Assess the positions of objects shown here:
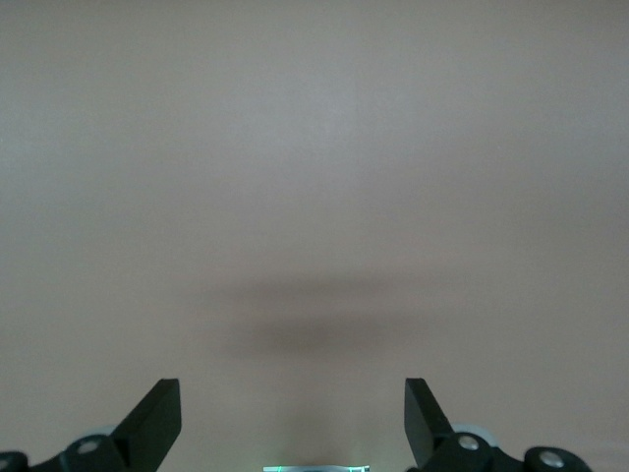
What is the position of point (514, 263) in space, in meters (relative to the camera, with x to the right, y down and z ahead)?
(0.320, 0.037, 0.617)

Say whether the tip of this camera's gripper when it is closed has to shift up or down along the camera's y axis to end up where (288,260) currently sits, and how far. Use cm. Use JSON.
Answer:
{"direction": "up", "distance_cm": 3.0}

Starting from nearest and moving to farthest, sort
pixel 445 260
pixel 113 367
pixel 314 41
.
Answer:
pixel 314 41, pixel 445 260, pixel 113 367

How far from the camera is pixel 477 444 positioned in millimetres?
102

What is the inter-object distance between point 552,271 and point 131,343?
0.720 meters

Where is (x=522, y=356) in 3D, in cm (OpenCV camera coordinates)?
(34.7, 19.7, 64.1)

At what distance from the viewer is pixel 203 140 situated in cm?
60.0

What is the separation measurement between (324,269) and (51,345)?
0.498m

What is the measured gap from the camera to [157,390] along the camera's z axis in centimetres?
14.9

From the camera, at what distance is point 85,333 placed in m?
0.657

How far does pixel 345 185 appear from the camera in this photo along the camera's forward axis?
1.985 ft

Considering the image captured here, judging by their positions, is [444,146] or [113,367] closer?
[444,146]

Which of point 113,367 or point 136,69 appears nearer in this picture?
point 136,69

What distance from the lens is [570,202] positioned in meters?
0.599

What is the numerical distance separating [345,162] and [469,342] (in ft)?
1.199

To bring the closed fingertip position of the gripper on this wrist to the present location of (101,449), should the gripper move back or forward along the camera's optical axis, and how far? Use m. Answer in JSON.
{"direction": "back", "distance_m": 0.062}

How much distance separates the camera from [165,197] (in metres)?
0.616

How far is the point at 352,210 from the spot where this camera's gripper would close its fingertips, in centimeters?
46.5

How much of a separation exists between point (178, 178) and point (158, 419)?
1.752 feet

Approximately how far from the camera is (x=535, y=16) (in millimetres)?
557

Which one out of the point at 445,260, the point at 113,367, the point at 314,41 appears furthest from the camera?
the point at 113,367

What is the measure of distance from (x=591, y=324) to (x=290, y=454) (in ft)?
1.851

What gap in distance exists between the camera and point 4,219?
628 mm

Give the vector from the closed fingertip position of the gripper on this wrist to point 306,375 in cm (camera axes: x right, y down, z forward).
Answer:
(-0.9, 17.1, 49.4)

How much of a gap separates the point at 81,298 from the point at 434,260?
1.969ft

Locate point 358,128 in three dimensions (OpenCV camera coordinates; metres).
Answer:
(0.063, -0.174, 0.590)
